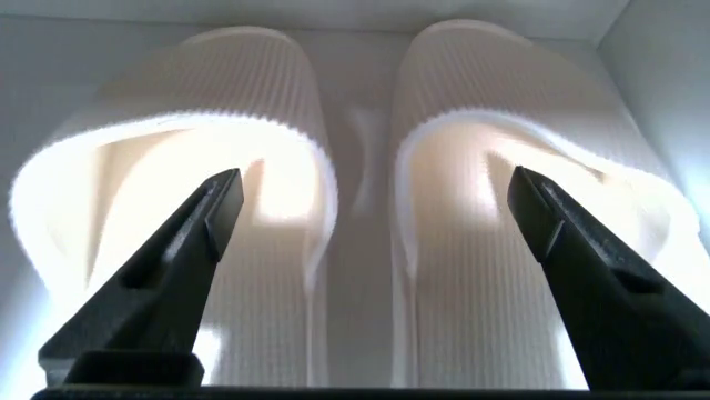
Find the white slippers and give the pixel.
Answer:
[189,111]

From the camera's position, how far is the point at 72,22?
8.32 inches

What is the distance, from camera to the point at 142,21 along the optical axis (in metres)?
0.213
